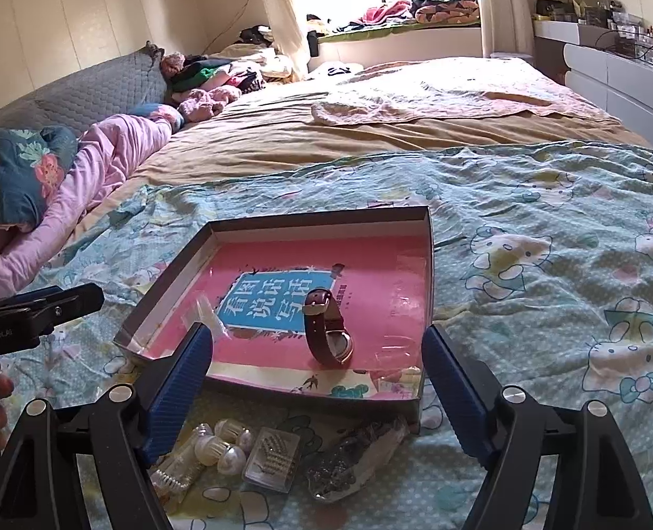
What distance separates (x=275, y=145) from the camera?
76.6 cm

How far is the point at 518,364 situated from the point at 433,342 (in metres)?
0.163

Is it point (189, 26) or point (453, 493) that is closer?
point (453, 493)

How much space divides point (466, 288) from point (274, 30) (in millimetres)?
2679

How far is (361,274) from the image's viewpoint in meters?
0.338

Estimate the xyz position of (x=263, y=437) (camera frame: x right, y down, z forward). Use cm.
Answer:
(-4.3, 12.2, 20.2)

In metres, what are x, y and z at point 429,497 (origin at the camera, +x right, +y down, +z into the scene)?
(0.067, 0.151, 0.162)

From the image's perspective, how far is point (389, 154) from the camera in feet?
1.781

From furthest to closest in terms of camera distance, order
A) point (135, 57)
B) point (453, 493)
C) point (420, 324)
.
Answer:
point (135, 57) > point (420, 324) > point (453, 493)

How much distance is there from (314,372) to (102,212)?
34.69 inches

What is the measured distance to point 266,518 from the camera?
0.166 metres

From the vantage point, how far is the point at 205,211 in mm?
544

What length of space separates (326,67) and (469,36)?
1.250 meters

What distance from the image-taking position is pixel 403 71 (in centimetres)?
123.3

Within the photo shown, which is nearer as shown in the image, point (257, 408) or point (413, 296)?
point (257, 408)

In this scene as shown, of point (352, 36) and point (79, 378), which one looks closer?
point (79, 378)

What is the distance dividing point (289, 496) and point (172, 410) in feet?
0.492

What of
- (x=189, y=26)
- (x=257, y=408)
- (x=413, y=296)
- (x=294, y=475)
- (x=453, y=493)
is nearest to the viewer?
(x=453, y=493)

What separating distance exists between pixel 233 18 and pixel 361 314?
306.9cm

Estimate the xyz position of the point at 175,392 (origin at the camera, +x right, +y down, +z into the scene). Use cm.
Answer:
(-4.7, 4.1, 8.8)

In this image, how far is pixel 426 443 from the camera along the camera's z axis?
0.626 ft

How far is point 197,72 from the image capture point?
5.824ft

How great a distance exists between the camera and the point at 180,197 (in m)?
0.639
